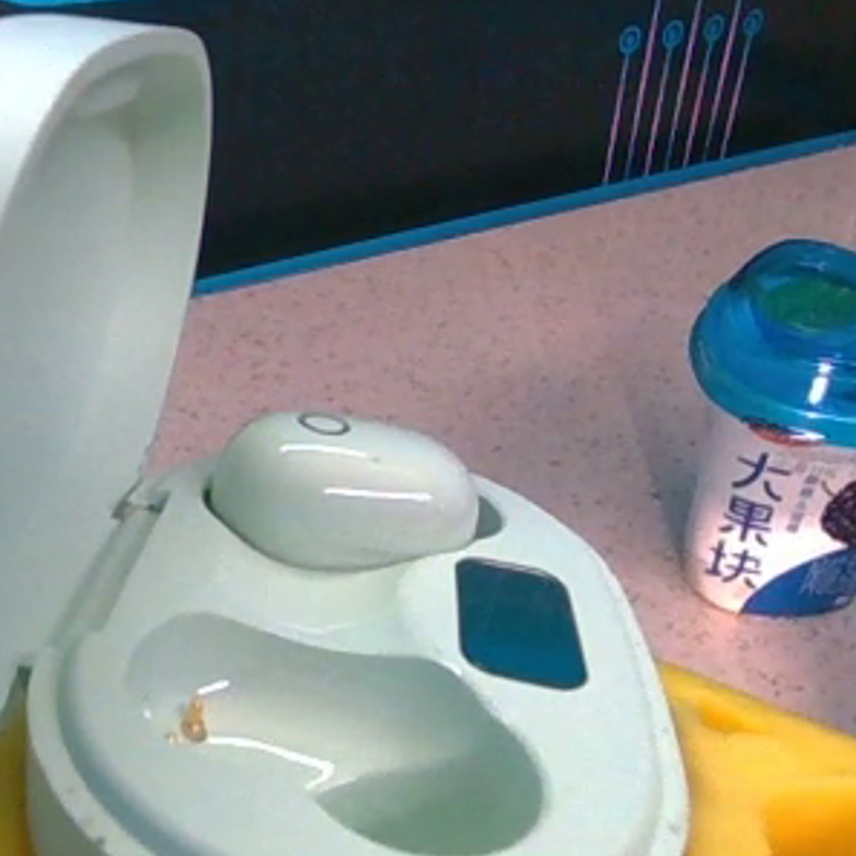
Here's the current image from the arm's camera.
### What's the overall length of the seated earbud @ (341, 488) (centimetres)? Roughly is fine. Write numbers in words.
Two centimetres.

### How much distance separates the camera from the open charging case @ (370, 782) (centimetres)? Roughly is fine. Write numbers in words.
Seven centimetres.

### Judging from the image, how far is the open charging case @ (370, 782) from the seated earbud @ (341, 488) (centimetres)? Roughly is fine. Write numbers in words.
Two centimetres.

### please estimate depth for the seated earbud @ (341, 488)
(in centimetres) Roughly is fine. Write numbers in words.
Eight centimetres.

